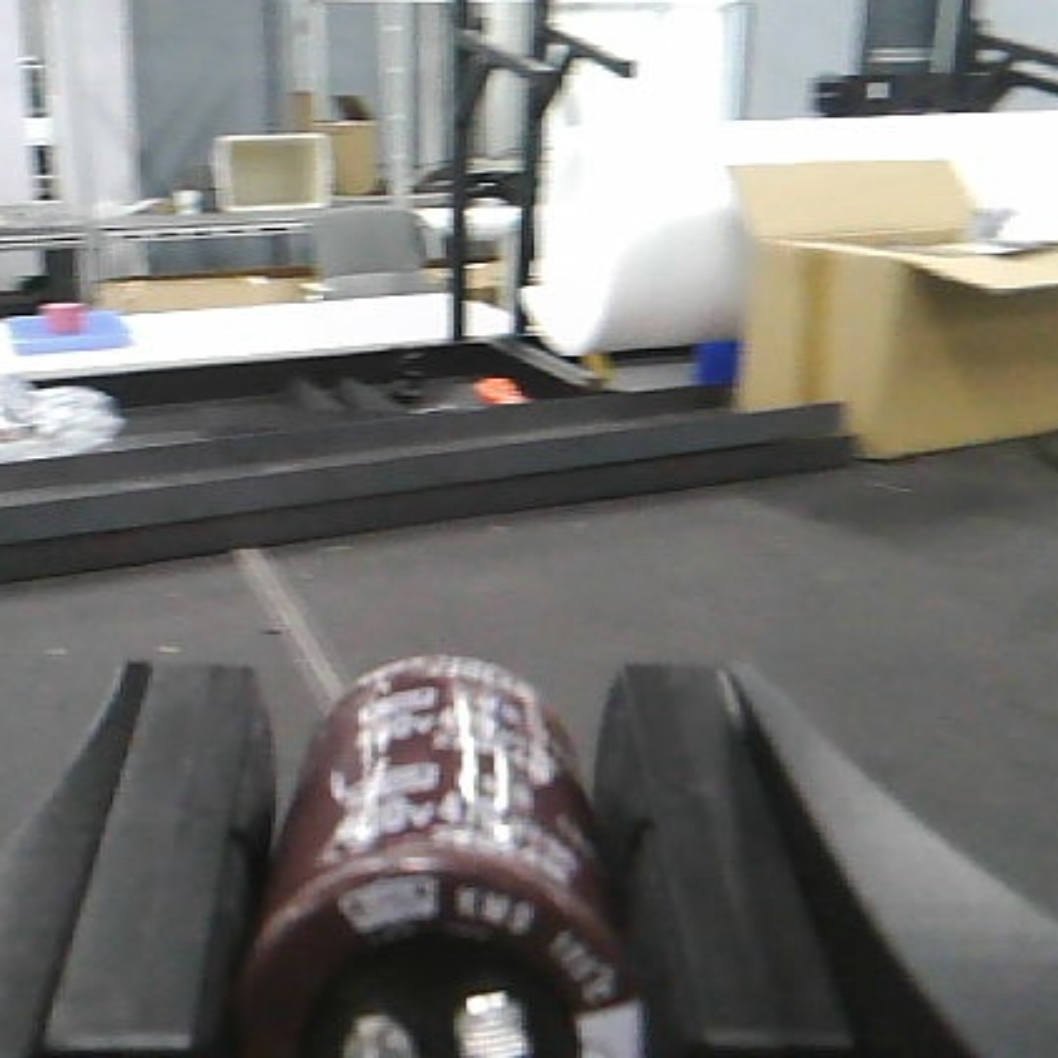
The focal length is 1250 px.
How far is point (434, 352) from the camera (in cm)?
205.7
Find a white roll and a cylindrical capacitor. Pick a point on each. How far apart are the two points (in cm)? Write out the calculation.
White roll: at (643, 236), depth ≈ 160.7 cm
Cylindrical capacitor: at (437, 926), depth ≈ 9.3 cm
Gap in the image plane ≈ 38.5 cm
Depth gap = 160.7 − 9.3 = 151.4 cm
Total distance = √(gap in the image plane² + depth gap²) = √(38.5² + 151.4²) = 156.2 cm
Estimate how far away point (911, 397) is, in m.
1.421
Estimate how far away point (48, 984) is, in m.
0.077
